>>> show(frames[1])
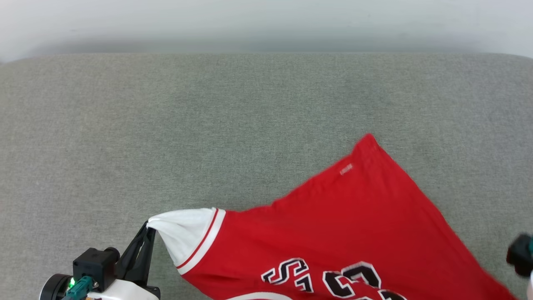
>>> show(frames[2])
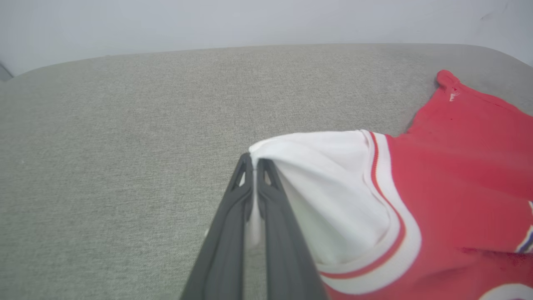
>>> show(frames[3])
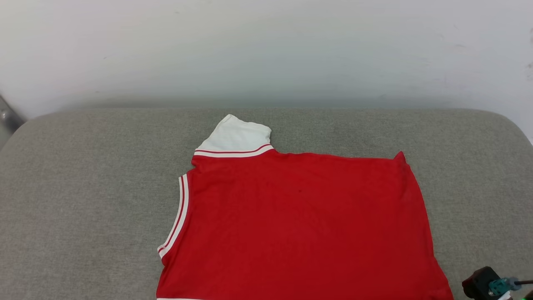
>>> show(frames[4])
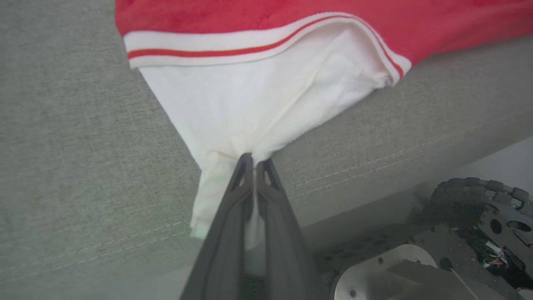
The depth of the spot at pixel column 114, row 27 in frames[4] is 0.116m.
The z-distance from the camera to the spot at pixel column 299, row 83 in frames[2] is 0.291m.
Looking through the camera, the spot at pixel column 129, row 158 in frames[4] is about 0.118m away.
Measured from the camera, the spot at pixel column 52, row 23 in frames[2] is 0.447m away.
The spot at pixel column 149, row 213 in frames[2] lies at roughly 0.167m from the camera.
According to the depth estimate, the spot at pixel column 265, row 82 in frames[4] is 0.125m from the camera.
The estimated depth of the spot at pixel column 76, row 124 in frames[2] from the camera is 0.232m.
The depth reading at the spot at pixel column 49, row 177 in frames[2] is 0.185m.
